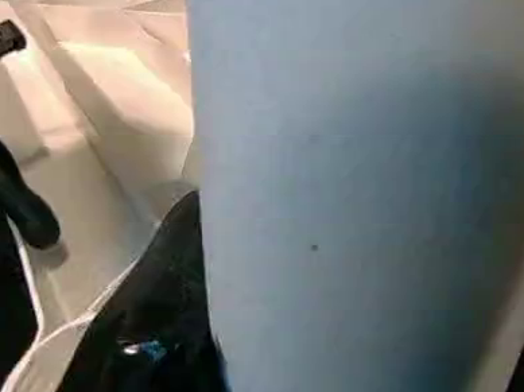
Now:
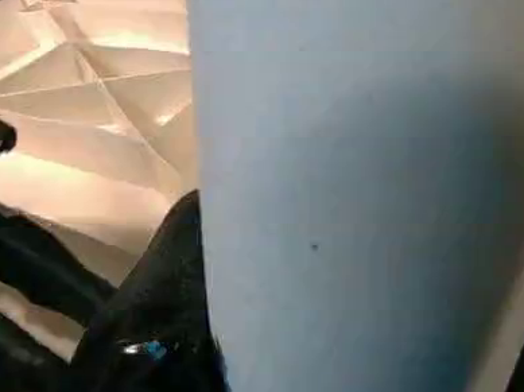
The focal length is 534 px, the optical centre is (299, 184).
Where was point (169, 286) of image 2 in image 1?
on the gripper
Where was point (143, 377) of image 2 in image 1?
on the gripper
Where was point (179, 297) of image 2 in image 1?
on the gripper
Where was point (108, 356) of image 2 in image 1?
on the gripper
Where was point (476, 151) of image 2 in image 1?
on the gripper
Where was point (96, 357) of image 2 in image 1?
on the gripper
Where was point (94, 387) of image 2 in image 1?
on the gripper
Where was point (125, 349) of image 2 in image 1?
on the gripper
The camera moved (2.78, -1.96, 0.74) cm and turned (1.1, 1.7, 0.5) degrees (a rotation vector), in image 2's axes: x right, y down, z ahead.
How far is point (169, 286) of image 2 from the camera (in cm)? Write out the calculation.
In image 1: it moves with the camera, so can't triangulate
Estimated depth ≈ 7.9 cm
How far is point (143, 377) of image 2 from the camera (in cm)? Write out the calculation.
In image 1: it moves with the camera, so can't triangulate
Estimated depth ≈ 6.5 cm
